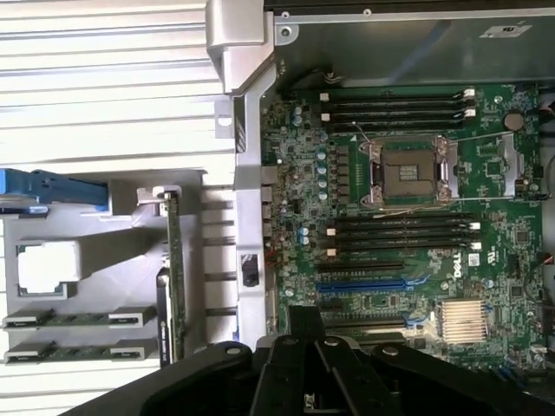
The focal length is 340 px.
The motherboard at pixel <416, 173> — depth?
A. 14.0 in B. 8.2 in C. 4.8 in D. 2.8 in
A
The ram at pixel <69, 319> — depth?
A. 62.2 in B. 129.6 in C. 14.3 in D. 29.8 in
C
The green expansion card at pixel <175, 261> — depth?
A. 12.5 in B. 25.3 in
A
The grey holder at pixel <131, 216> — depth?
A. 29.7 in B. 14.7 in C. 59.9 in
B
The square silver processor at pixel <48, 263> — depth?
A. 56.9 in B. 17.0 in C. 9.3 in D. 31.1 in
C
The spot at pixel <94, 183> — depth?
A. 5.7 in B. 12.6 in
B
